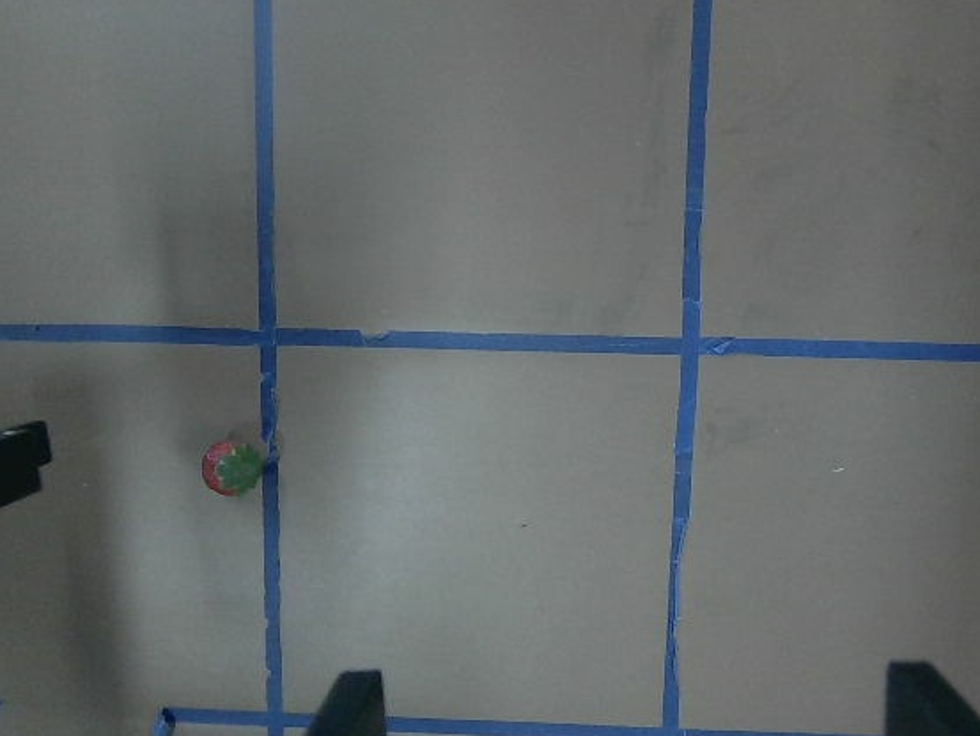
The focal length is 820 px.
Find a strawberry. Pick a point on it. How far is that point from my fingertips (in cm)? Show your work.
Where the fingertips would meet: at (630, 686), depth: about 16.0 cm
Strawberry: at (233, 465), depth: about 45.6 cm
Forward = object depth - fingertip depth = 45.6 - 16.0 = 29.6 cm
Right of the fingertips: about -19.8 cm
Down from the fingertips: about -1.6 cm
Straight-line distance = sqrt(forward^2 + right^2 + down^2) = sqrt(29.6^2 + (-19.8)^2 + (-1.6)^2) = 35.6 cm
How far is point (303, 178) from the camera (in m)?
0.463
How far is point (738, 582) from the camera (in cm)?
48.4
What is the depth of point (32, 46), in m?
0.459
